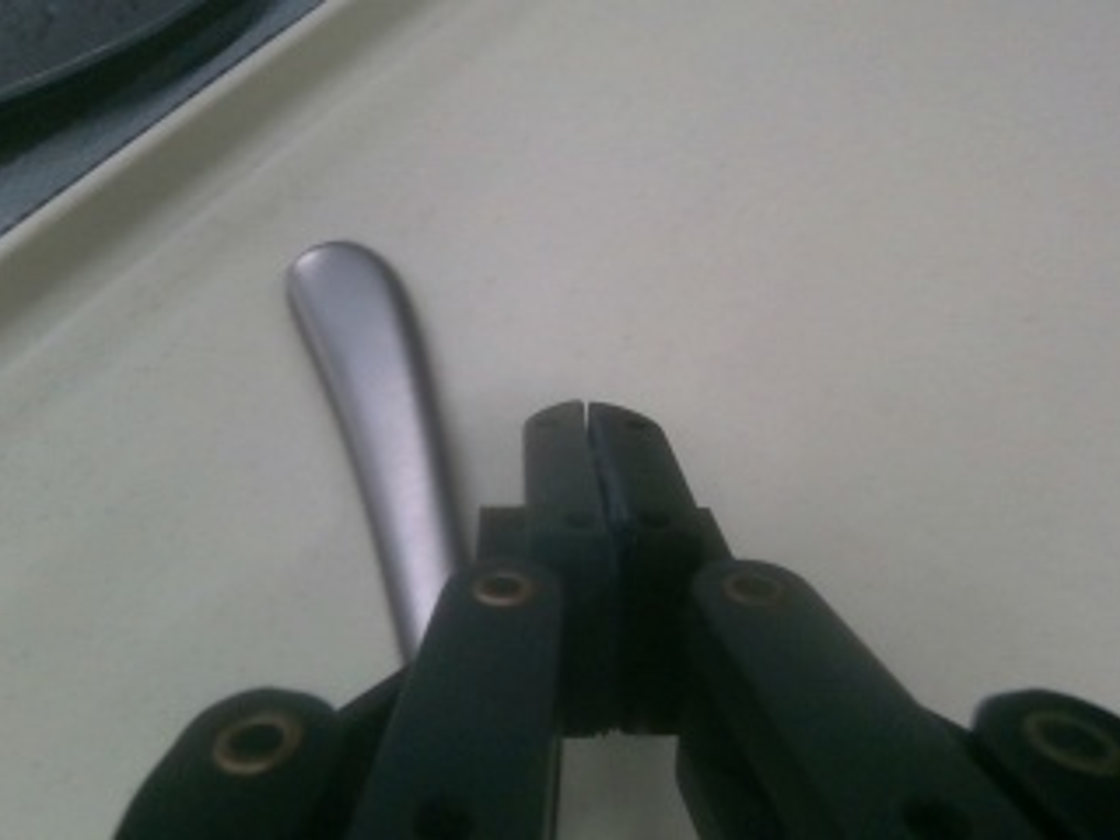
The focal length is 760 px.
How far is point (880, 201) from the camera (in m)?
0.144
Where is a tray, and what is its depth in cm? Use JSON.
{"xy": [848, 236], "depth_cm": 14.0}
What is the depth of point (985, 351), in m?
0.134
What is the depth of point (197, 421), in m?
0.120
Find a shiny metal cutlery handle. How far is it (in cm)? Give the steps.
Pixel: (348, 299)
Edge pixels: (351, 456), (437, 428)
Apparent span = √((437 - 351)² + (456 - 428)²) = 90 px
Physical span ≈ 1.4 cm
Distance from the camera = focal length · physical span / apparent span = 760 · 1.4 / 90 = 11.8 cm
